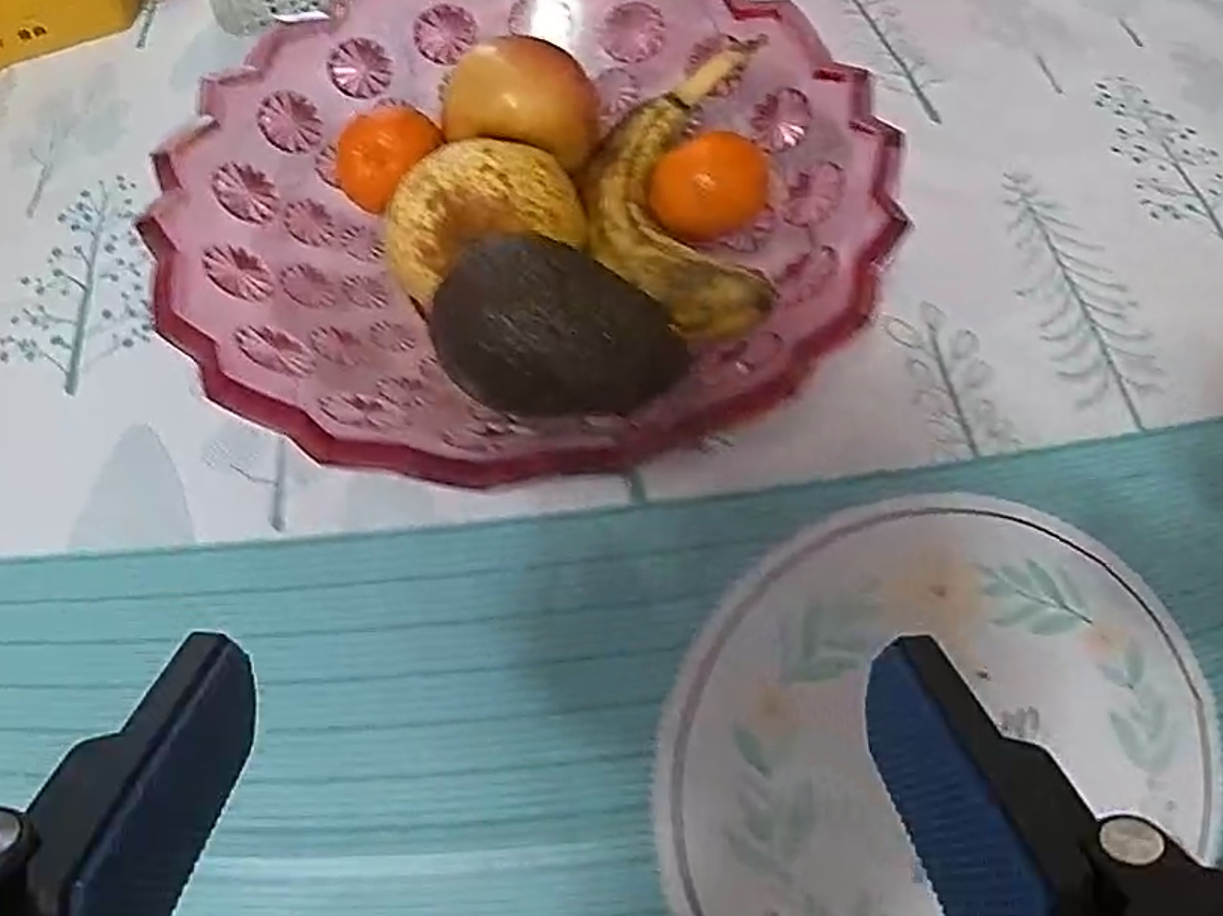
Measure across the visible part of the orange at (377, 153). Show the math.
Real span ≈ 4.4 cm
Edge pixels: (344, 192), (416, 109)
Apparent span = √((416 - 344)² + (192 - 109)²) = 110 px
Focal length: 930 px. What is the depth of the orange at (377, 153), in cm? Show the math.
Depth = focal length × real span / apparent span = 930 × 4.4 / 110 = 37.2 cm
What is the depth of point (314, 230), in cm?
36.4
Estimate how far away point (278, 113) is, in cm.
36.7
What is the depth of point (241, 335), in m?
0.300
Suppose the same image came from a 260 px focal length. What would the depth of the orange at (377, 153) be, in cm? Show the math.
Depth = focal length × real span / apparent span = 260 × 4.4 / 110 = 10.4 cm
